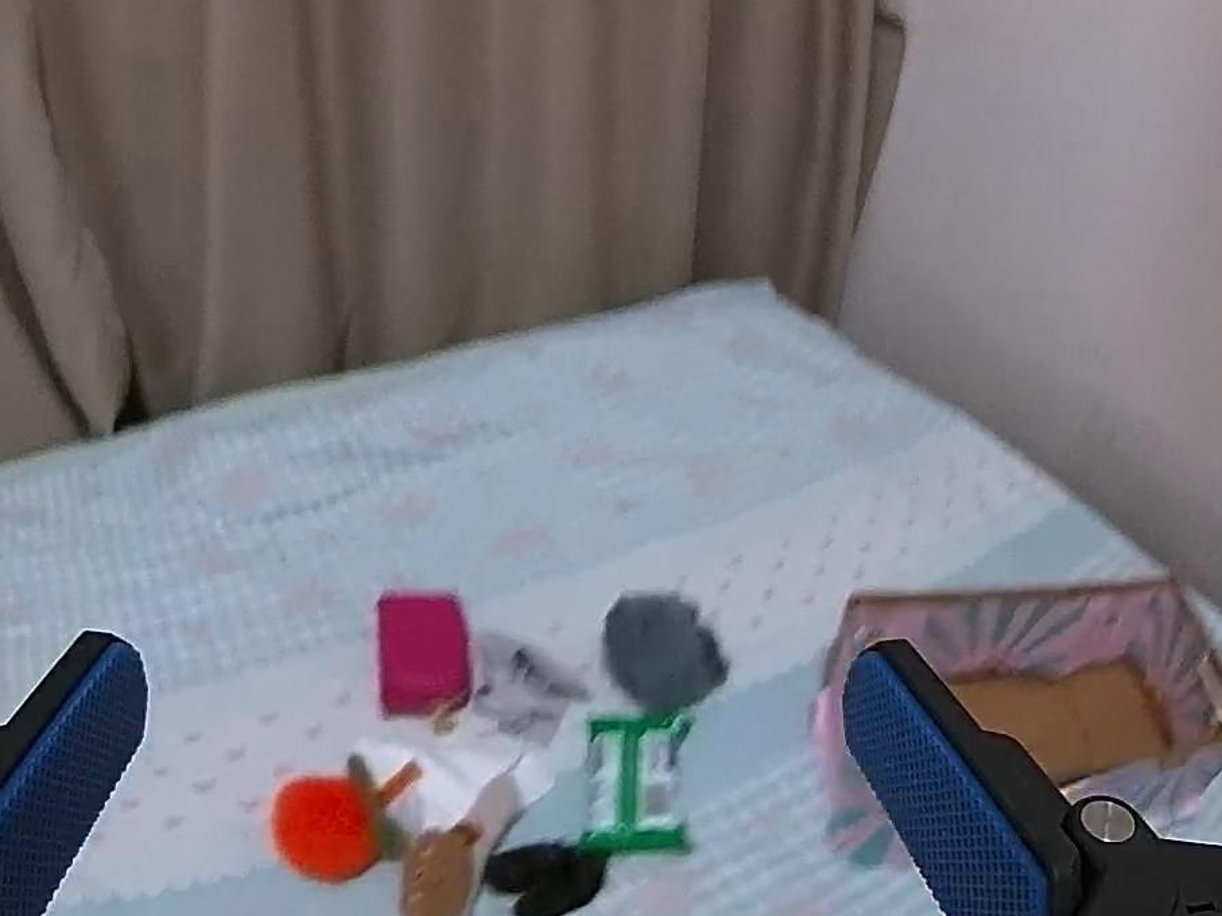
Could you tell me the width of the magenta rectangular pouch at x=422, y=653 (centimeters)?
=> 7.5 centimeters
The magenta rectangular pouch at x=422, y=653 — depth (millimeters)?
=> 650 millimeters
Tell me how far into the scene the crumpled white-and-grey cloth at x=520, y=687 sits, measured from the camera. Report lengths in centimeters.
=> 65.7 centimeters
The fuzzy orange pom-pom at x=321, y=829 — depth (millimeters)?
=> 506 millimeters
